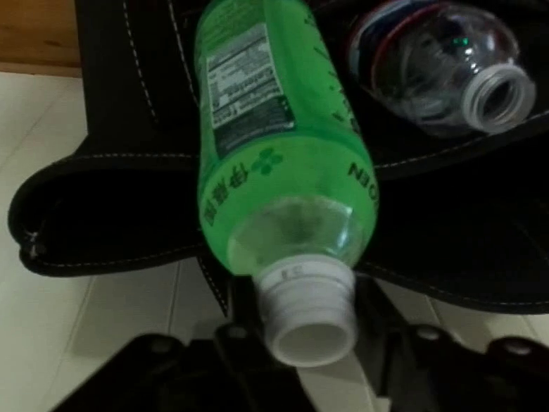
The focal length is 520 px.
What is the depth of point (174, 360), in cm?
11.5
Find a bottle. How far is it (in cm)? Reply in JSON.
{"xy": [290, 162], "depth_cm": 16.8}
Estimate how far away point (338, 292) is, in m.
0.150
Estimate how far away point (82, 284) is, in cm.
51.1
